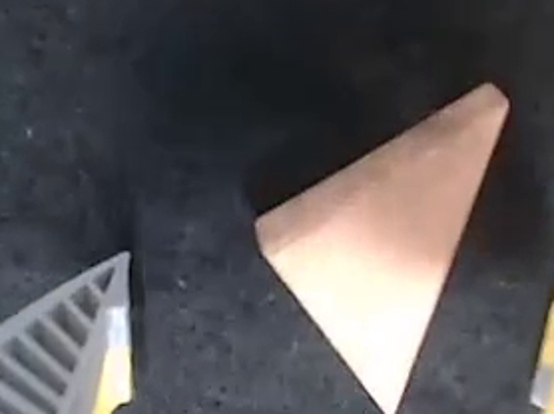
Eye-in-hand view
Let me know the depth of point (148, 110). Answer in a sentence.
Point (148, 110) sits 0.140 metres from the camera.

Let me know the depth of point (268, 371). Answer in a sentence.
Point (268, 371) sits 0.166 metres from the camera.

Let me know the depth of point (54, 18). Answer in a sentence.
Point (54, 18) sits 0.132 metres from the camera.

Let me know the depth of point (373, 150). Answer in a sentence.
Point (373, 150) sits 0.147 metres from the camera.

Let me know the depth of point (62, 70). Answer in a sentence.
Point (62, 70) sits 0.136 metres from the camera.

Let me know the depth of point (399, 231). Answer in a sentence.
Point (399, 231) sits 0.152 metres from the camera.

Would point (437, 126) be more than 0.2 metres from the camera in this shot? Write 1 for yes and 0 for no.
0

